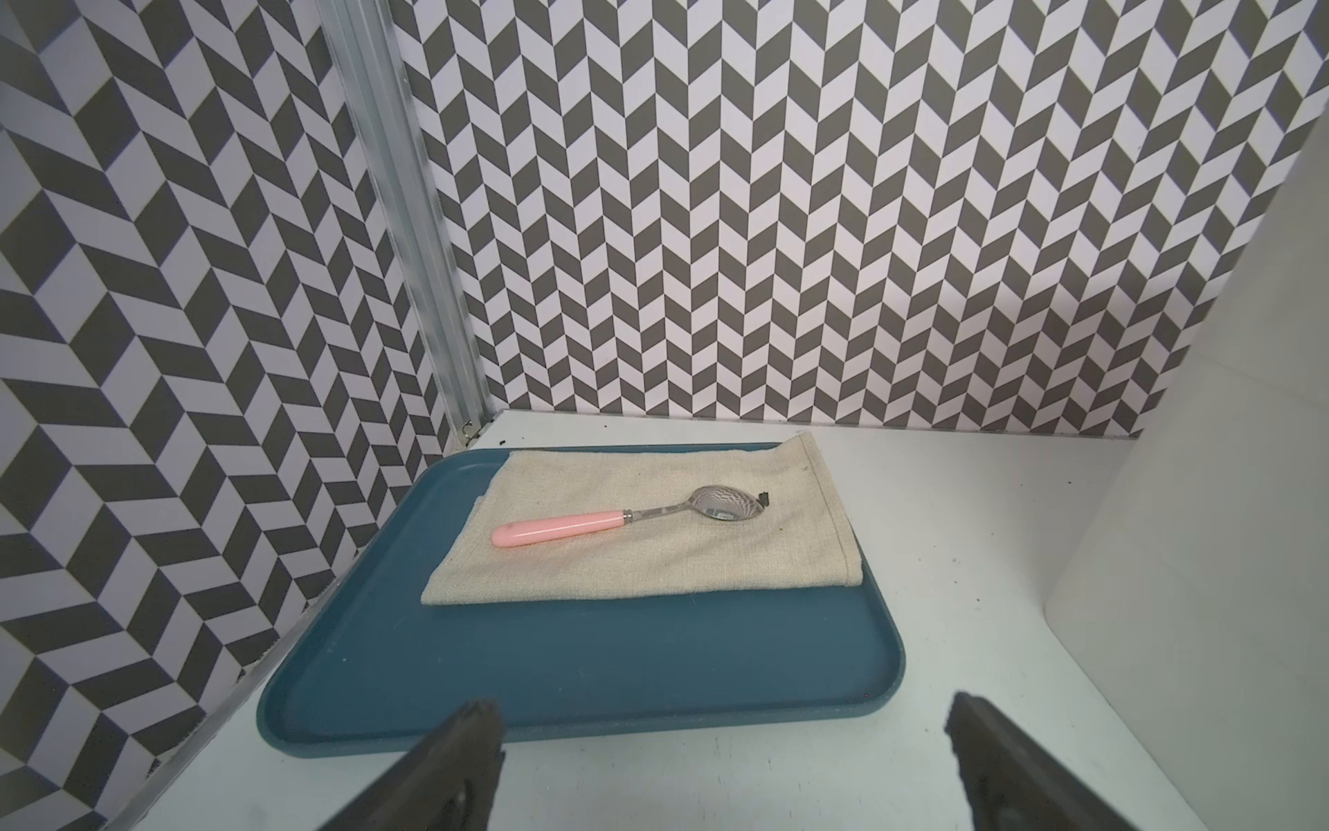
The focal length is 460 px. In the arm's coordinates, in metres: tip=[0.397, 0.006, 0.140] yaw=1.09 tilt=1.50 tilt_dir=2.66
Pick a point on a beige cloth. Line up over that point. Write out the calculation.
Beige cloth: at (685, 552)
Going straight down, the gripper lands: below the picture
Error right in the picture ≈ -0.008 m
Error up in the picture ≈ 0.164 m
Picture right, in the arm's axes = (cos(yaw), sin(yaw)) = (cos(1.09), sin(1.09)) = (0.462, 0.887)
Picture up, in the arm's axes = (-sin(yaw), cos(yaw)) = (-0.887, 0.462)
Move = error right · picture right + error up · picture up = -0.008 · (0.462, 0.887) + 0.164 · (-0.887, 0.462) = (-0.149, 0.069) m
New position = tip + move = (0.397, 0.006) + (-0.149, 0.069) = (0.248, 0.075) m
Distance to move = √((-0.149)² + 0.069²) = 0.164 m
Already lined up (within 0.02 m)? 0.164 ≥ 0.02, so no
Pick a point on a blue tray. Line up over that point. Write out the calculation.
Blue tray: at (588, 667)
Going straight down, the gripper lands: below the picture
Error right in the picture ≈ -0.058 m
Error up in the picture ≈ 0.097 m
Picture right, in the arm's axes = (cos(yaw), sin(yaw)) = (cos(1.09), sin(1.09)) = (0.462, 0.887)
Picture up, in the arm's axes = (-sin(yaw), cos(yaw)) = (-0.887, 0.462)
Move = error right · picture right + error up · picture up = -0.058 · (0.462, 0.887) + 0.097 · (-0.887, 0.462) = (-0.113, -0.007) m
New position = tip + move = (0.397, 0.006) + (-0.113, -0.007) = (0.284, -0.001) m
Distance to move = √((-0.113)² + (-0.007)²) = 0.113 m
Already lined up (within 0.02 m)? 0.113 ≥ 0.02, so no
